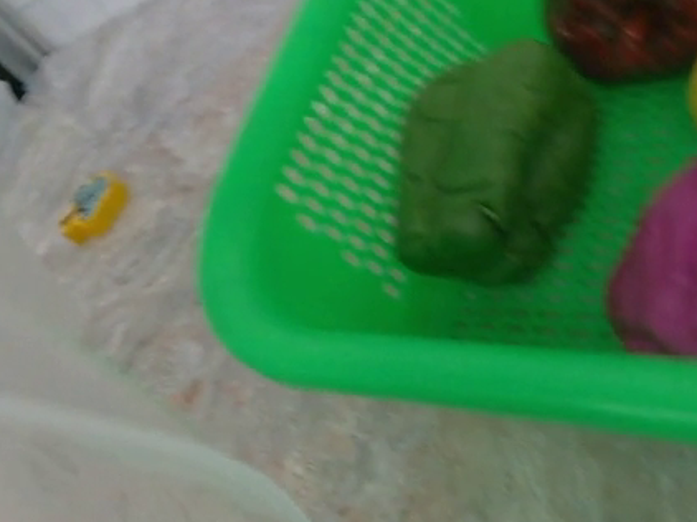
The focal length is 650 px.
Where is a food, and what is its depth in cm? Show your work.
Position in the image: (497, 144)
Edge pixels: (474, 280), (515, 44)
Size in the image = sqrt((515 - 474)^2 + (280 - 44)^2) = 240 px
True size ≈ 7.8 cm
Depth = focal length * true size / size in the image = 650 * 7.8 / 240 = 21.1 cm
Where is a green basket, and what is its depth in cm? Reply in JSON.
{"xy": [311, 296], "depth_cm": 21.8}
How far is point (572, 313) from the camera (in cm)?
23.0
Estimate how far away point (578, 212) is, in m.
0.244
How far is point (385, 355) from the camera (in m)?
0.152
